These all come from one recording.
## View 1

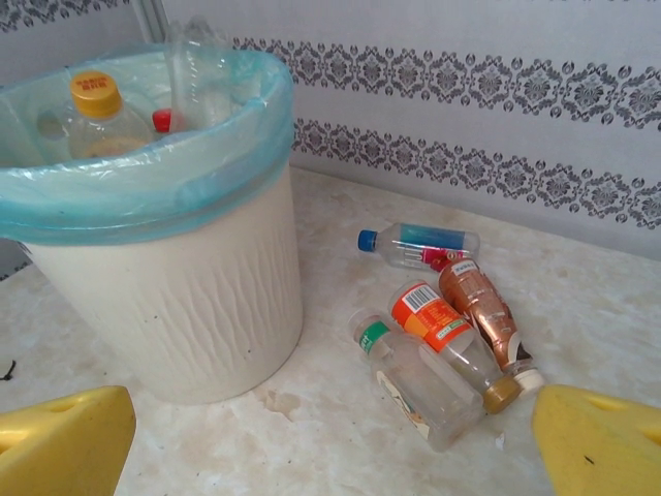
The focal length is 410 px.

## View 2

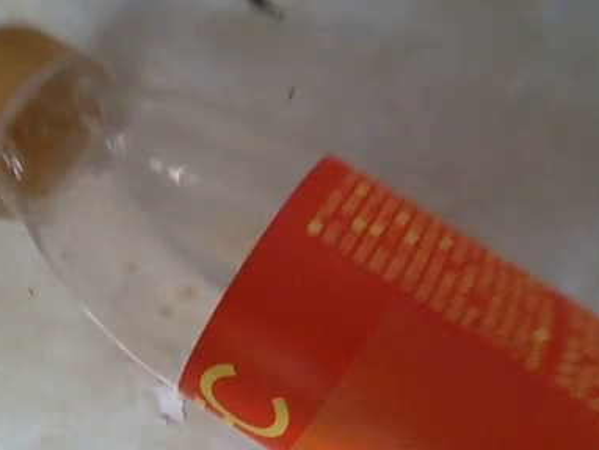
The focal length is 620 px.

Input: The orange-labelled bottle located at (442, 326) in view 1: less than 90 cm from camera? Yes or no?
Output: yes
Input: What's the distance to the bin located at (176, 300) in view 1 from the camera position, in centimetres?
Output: 31.4
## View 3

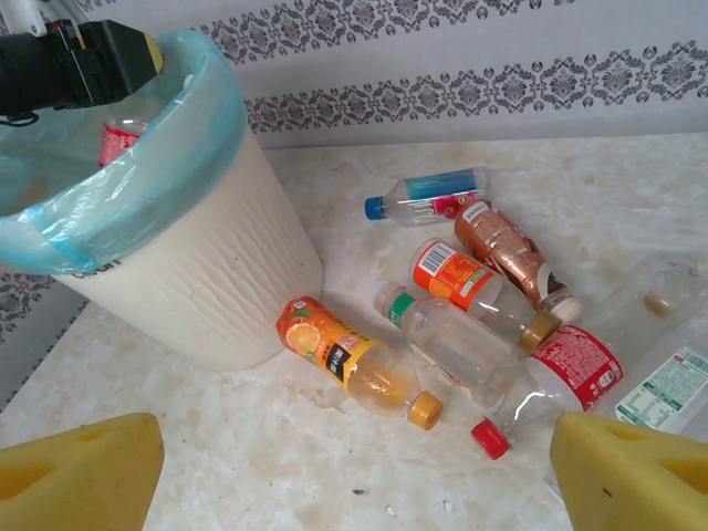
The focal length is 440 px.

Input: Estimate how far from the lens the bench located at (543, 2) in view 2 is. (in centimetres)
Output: 15.4
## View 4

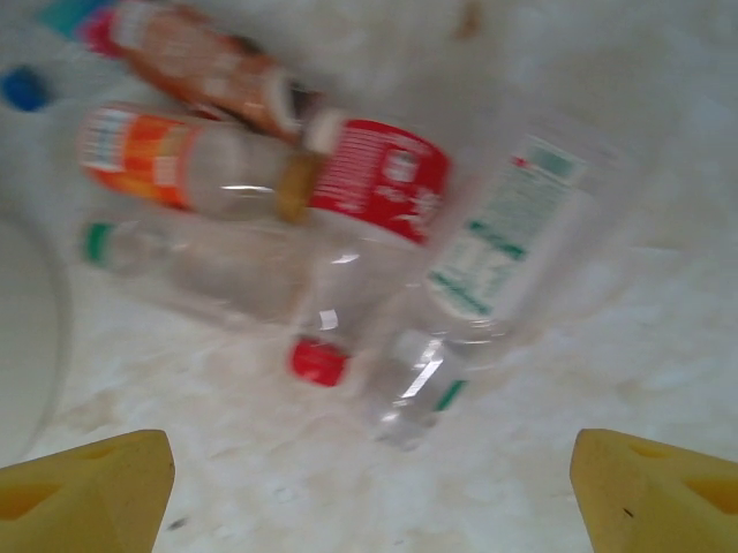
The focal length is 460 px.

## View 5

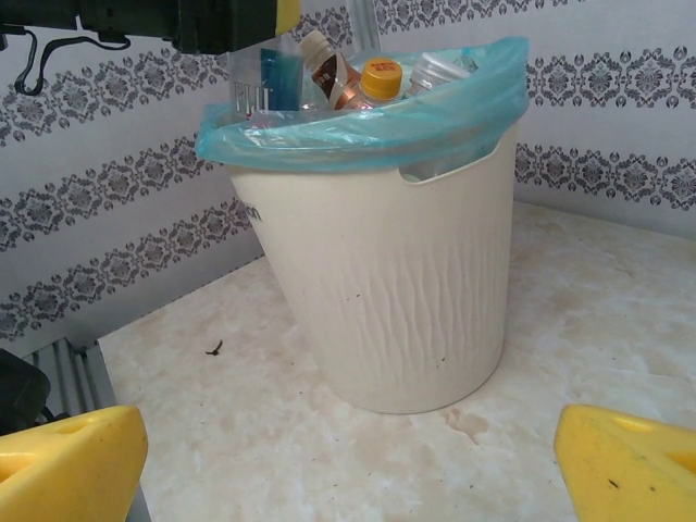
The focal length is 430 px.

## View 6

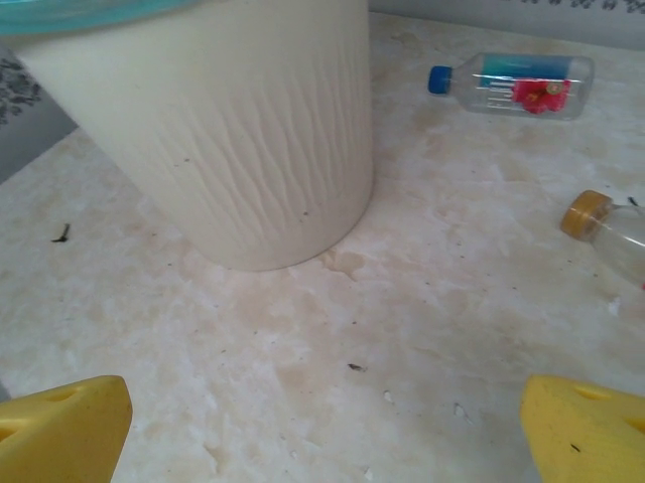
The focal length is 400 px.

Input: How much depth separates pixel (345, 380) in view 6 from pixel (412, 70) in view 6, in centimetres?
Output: 22.0
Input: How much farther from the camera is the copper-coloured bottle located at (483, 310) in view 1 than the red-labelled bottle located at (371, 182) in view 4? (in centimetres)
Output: 24.0
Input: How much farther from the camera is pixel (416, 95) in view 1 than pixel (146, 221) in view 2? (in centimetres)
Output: 45.4
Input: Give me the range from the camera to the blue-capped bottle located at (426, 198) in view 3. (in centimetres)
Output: 53.7
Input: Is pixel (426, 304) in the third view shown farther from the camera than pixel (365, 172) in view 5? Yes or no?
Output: yes
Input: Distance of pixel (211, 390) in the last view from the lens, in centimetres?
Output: 32.8
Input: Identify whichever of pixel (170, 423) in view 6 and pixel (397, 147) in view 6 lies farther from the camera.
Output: pixel (397, 147) in view 6
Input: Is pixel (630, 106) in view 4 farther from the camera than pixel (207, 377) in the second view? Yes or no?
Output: yes
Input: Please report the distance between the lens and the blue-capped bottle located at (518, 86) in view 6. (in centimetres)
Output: 41.1
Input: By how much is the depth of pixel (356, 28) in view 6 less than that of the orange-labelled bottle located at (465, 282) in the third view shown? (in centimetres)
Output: 16.8
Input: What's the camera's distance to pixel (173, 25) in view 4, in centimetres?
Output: 26.2
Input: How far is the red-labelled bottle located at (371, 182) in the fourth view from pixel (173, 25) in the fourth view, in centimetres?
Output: 16.7
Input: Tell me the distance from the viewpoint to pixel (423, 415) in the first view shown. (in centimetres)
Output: 36.8
